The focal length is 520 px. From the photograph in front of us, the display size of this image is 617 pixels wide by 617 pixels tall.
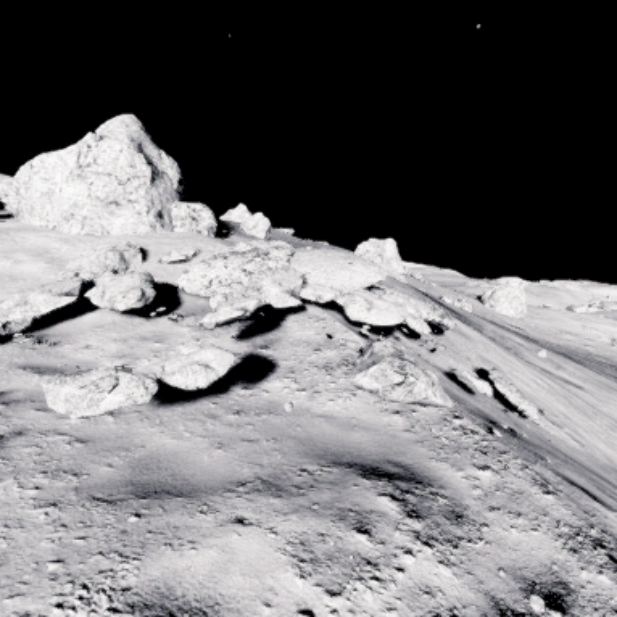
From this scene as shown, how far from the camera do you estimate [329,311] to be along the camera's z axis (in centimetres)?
799

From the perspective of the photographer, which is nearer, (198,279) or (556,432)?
(198,279)

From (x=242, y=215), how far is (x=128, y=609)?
39.6 metres

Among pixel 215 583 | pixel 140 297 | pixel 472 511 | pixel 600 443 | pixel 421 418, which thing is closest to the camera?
pixel 215 583

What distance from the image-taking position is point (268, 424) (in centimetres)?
515

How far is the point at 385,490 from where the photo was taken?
4.05m

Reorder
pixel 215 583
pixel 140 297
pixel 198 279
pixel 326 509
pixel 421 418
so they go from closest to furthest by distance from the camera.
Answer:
pixel 215 583 < pixel 326 509 < pixel 421 418 < pixel 140 297 < pixel 198 279

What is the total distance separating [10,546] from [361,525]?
1.98m

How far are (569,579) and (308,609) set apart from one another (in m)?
1.97

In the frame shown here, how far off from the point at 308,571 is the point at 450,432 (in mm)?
2430

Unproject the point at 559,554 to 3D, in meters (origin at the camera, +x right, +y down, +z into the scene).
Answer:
(1.89, 1.82, 3.89)

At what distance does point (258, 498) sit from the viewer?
3820 mm

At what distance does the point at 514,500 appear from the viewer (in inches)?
170

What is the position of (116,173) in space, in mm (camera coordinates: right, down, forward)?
(-3743, -2764, 10674)

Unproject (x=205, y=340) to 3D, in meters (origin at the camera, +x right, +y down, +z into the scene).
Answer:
(-1.25, 0.36, 6.94)

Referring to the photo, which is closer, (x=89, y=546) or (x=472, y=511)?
(x=89, y=546)

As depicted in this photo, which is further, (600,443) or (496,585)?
(600,443)

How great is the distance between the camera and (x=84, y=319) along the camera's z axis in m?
7.52

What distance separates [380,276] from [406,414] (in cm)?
298

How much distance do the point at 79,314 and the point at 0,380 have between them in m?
2.05

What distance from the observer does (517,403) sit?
801 cm

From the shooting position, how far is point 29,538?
128 inches

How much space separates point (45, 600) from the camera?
9.21 ft
